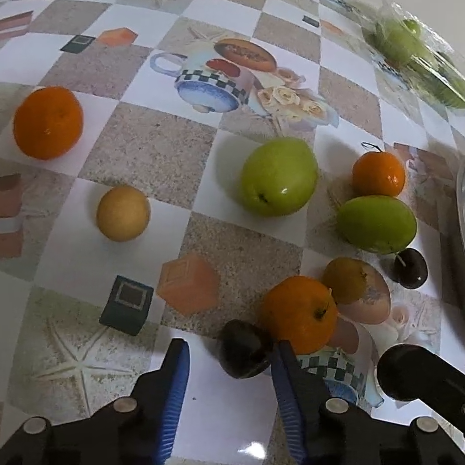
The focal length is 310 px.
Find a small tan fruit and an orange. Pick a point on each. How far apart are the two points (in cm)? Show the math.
Small tan fruit: pixel (123, 209), depth: about 12.8 cm
Orange: pixel (48, 121), depth: about 11.8 cm
Offset across the image: about 6.0 cm
Depth offset = 12.8 - 11.8 = 1.0 cm
Straight-line distance = sqrt(offset across the image^2 + depth offset^2) = sqrt(6.0^2 + 1.0^2) = 6.1 cm
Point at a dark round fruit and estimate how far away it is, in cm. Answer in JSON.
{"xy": [409, 263], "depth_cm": 17.2}
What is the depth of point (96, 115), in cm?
15.8
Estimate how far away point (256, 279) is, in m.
0.159
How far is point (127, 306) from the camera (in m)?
0.137
